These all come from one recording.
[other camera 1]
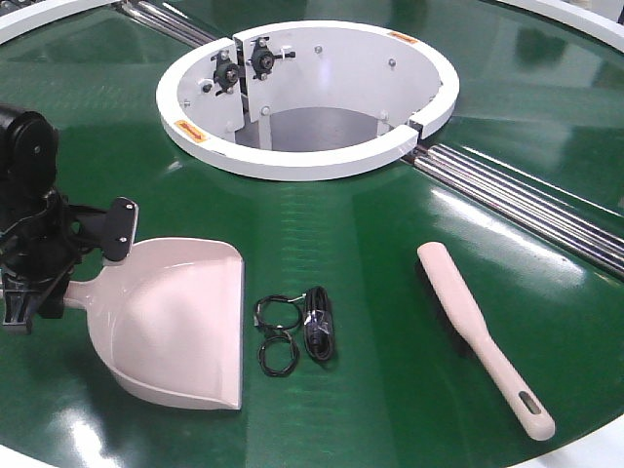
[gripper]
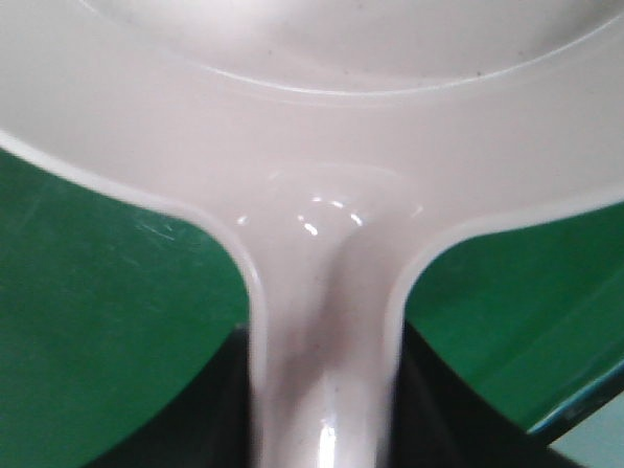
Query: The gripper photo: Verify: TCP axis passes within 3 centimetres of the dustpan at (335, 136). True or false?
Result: false
